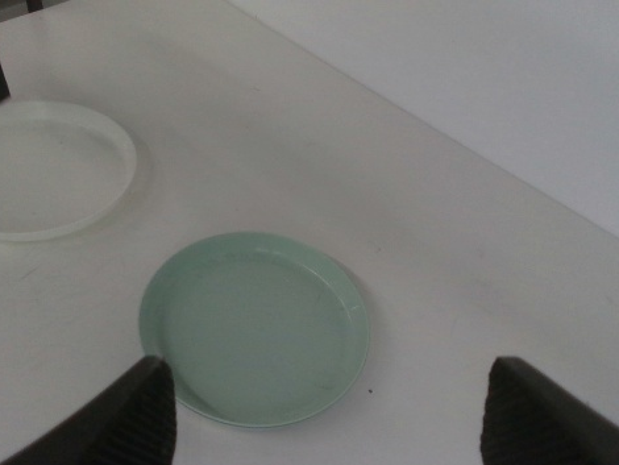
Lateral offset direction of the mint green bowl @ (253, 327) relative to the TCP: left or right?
Left
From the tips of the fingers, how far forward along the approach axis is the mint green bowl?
34.3 centimeters
